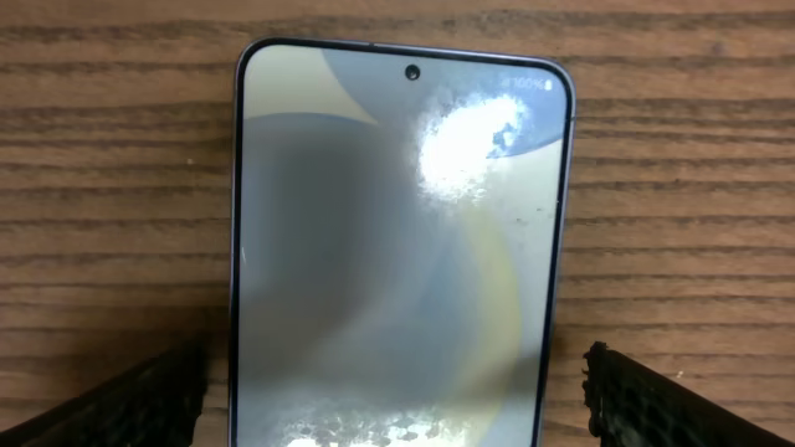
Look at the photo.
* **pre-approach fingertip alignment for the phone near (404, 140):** Right 0.2 centimetres, then up 4.8 centimetres
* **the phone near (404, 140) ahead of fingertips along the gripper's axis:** 2.3 centimetres
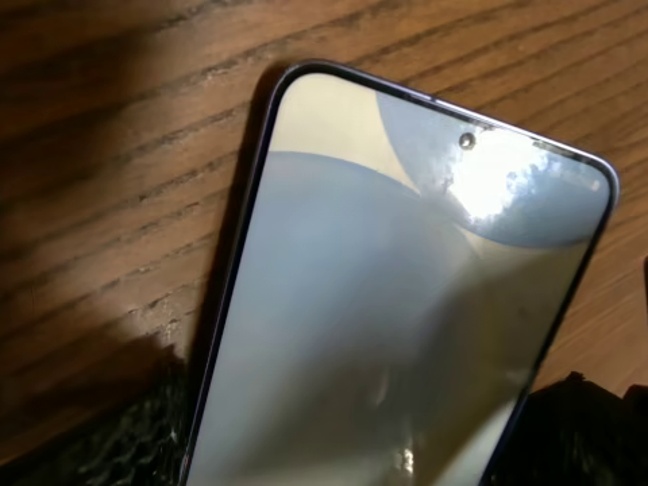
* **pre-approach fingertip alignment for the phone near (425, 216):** Right 1.1 centimetres, then up 3.5 centimetres
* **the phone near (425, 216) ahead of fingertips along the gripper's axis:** 1.8 centimetres
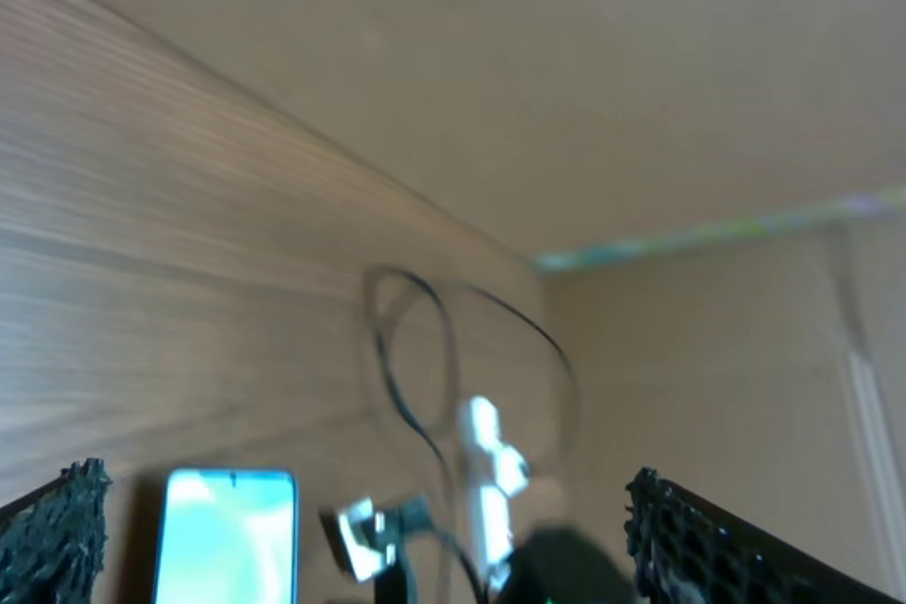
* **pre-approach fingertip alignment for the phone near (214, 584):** Left 9.2 centimetres, then down 21.4 centimetres
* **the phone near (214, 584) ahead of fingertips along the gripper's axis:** 14.5 centimetres
